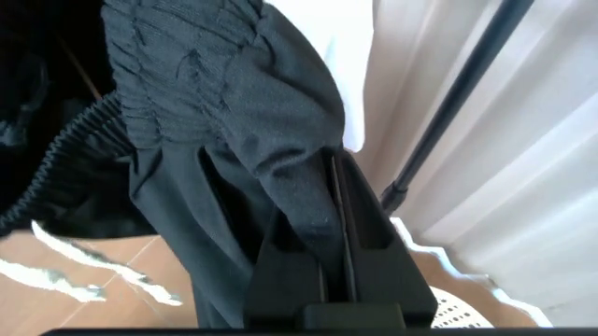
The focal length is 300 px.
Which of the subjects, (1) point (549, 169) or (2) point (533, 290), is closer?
(1) point (549, 169)

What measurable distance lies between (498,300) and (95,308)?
152.9cm

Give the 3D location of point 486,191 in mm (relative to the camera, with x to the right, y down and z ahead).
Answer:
(514, 63, 821)

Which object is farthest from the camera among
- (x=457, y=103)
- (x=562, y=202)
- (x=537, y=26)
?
(x=562, y=202)

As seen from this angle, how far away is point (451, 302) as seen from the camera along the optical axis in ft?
2.935

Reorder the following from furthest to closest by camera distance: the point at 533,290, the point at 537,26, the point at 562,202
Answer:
1. the point at 533,290
2. the point at 562,202
3. the point at 537,26

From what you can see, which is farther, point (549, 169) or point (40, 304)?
point (40, 304)

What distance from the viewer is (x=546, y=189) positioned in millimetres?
710

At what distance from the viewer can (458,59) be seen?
2.044 feet

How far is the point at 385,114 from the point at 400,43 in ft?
0.722

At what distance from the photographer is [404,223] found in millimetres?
1223

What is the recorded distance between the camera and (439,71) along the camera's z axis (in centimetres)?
67.4

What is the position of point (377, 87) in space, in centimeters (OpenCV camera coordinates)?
(21.2, -22.1, 81.6)

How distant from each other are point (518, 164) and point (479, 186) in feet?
0.431

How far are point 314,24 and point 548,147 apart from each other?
1.853ft

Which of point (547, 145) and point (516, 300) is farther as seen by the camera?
point (516, 300)

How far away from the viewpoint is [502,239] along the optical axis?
3.038 ft

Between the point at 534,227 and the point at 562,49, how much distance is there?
1.663ft

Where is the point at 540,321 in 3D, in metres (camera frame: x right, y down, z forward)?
(0.897, 0.567, 1.105)

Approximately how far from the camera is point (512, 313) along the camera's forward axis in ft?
3.806

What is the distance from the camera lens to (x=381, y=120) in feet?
2.926

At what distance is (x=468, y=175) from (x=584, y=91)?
341 millimetres

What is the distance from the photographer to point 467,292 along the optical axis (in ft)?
3.863
